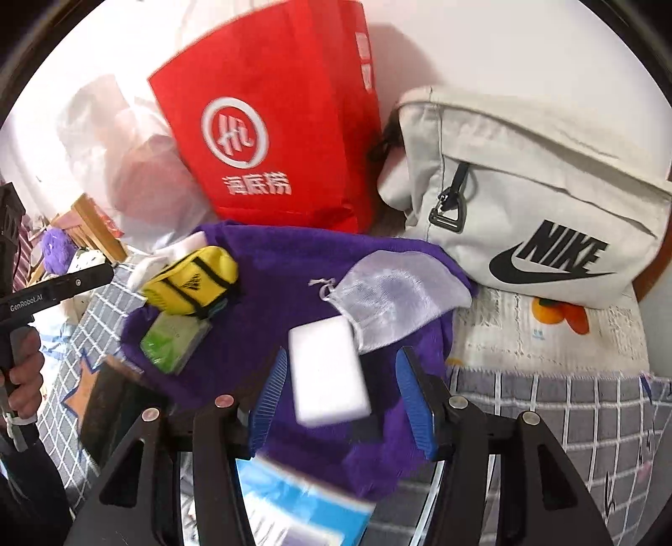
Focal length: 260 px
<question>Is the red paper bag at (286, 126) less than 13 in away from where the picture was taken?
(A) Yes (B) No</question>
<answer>A</answer>
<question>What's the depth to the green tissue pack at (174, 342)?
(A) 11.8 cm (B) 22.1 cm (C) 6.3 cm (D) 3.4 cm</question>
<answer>B</answer>
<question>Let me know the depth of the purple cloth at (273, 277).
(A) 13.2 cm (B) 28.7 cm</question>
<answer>B</answer>
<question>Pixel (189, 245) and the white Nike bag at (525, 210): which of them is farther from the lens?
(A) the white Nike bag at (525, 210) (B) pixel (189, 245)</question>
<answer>B</answer>
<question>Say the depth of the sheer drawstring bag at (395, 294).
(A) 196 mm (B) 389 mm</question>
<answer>A</answer>
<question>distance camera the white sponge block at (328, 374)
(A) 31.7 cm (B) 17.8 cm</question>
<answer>B</answer>
